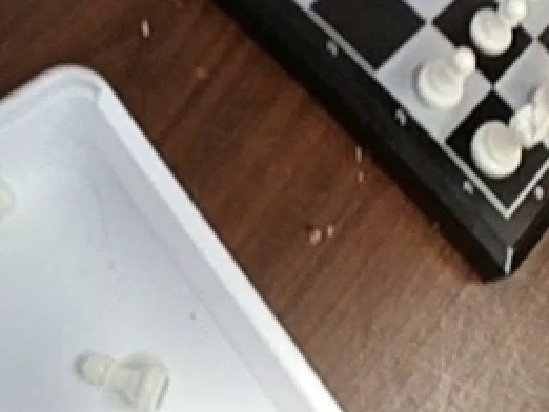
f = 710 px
1. What's the camera's distance to the point at <266, 1> (inches)?
9.0 in
2. what is distance between the point at <266, 1> and the point at <253, 108>
(Unit: inches)
1.4 in
3. Tell me the distance from the viewpoint to the point at <186, 293>. (Unit: inches)
8.2 in
4. Any idea how far the point at <539, 383> is from the point at <194, 282> (inches)?
5.0 in
5. If you stretched a string from the point at <274, 268> straight to the point at <282, 253>, how long would it be (inches)?
0.2 in
6. What distance is the point at <194, 282> from the camera at (inches)?
7.9 in
7. Could you estimate how far the point at <253, 108> is from the camera (inches)?
9.2 in
